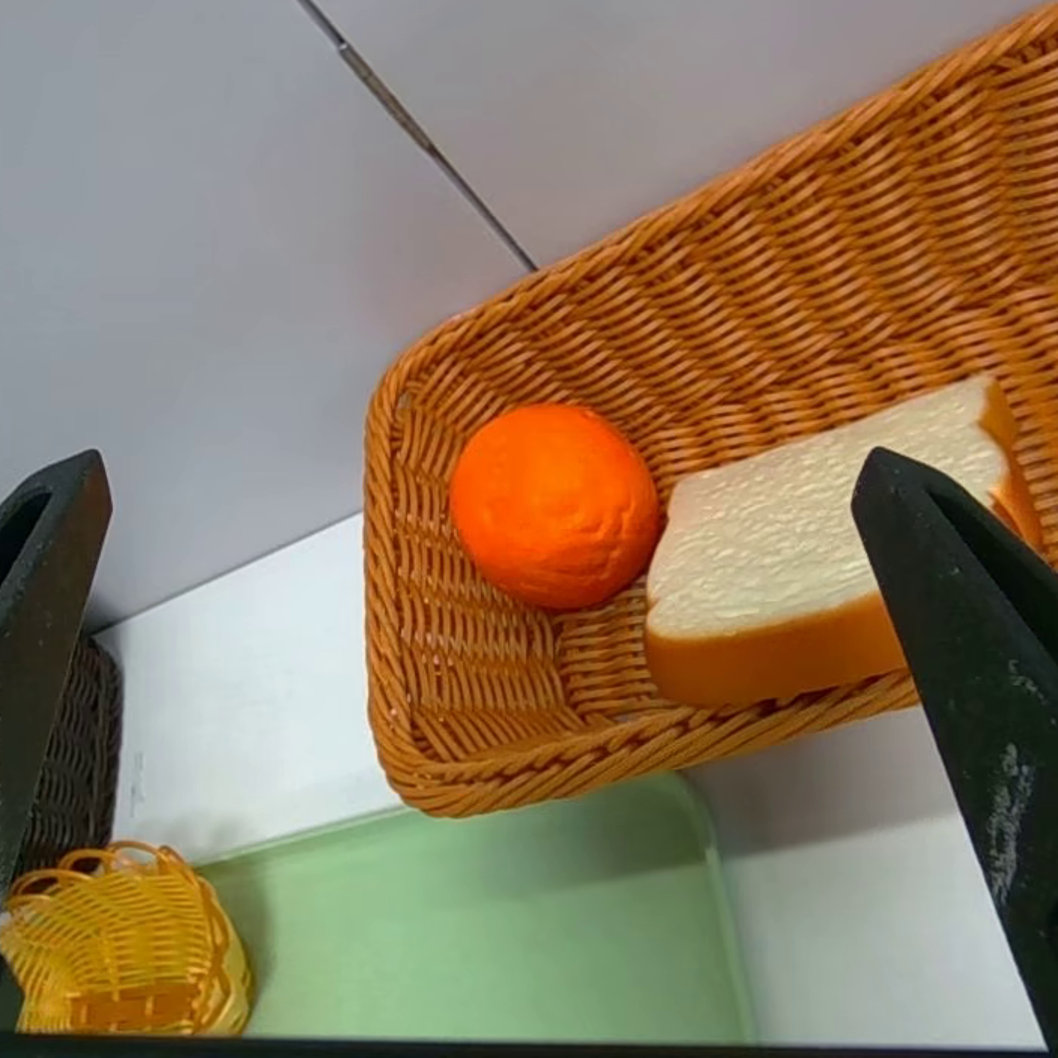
(1) Quick check: width of the orange?
(1) 7.0 cm (2) 4.4 cm (3) 11.2 cm (4) 17.7 cm
Solution: 1
(2) hey which is further back, the orange or the bread slice
(1) the orange (2) the bread slice
Solution: 1
